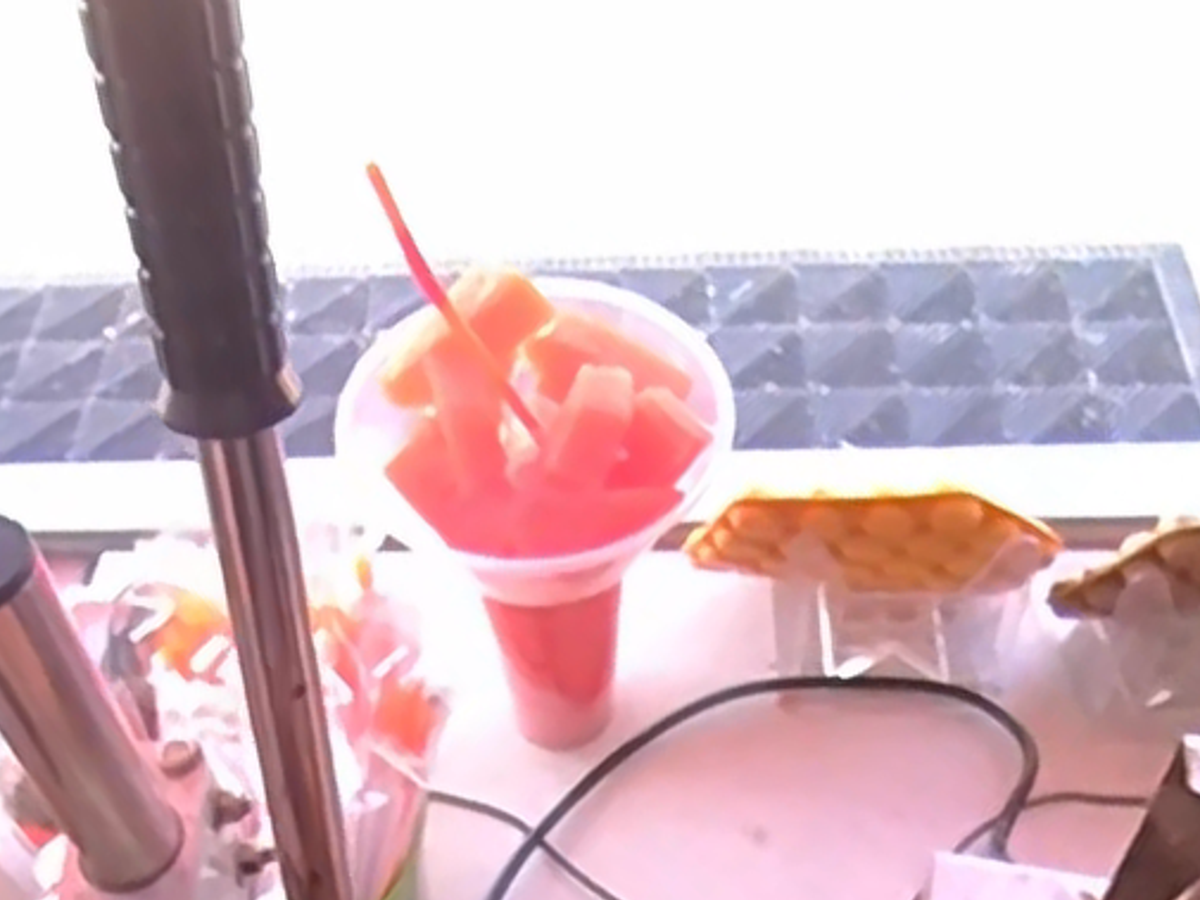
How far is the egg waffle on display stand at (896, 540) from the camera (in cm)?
71.4
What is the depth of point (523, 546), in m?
0.63
